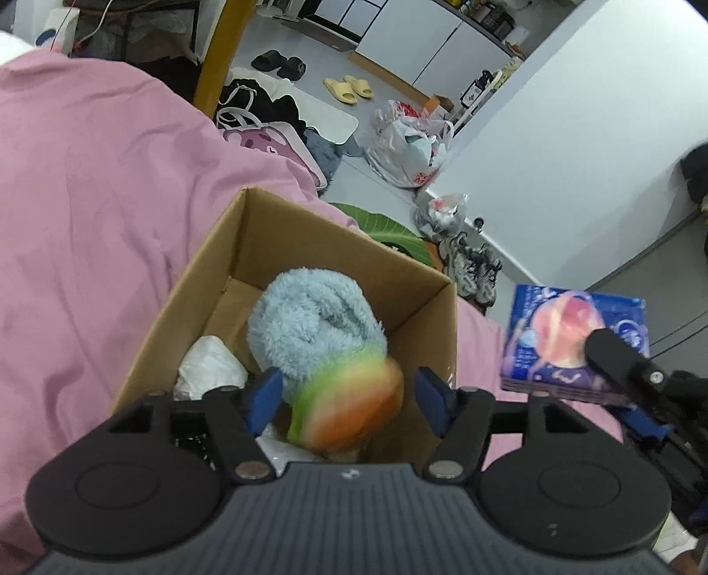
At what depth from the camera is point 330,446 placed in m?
0.14

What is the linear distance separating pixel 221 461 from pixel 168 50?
1.39 metres

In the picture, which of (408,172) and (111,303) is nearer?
(111,303)

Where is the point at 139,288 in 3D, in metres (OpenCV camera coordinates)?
(-0.156, -0.006, 0.210)

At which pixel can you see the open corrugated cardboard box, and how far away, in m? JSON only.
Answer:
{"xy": [442, 305], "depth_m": 0.218}

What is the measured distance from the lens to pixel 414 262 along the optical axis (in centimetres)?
21.5

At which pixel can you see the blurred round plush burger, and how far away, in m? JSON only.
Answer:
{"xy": [354, 407], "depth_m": 0.130}

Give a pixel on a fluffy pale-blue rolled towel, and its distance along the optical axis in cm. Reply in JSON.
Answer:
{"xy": [309, 323], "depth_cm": 18.6}

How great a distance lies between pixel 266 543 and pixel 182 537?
15 millimetres

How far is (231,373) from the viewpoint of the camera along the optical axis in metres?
0.19

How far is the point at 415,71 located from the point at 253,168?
2.14 metres

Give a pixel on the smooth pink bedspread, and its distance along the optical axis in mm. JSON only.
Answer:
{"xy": [97, 212], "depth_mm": 211}

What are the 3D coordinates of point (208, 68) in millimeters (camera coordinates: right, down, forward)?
(-354, -575, 629)

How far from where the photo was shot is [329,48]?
1848 millimetres

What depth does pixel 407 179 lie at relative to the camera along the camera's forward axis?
1.22 metres

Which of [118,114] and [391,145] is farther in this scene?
[391,145]

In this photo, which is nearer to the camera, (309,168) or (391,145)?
(309,168)

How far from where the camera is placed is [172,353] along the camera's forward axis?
15.6 cm

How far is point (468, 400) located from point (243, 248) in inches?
7.38

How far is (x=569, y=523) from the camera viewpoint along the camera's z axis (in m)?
0.04

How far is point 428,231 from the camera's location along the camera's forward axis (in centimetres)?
116.7
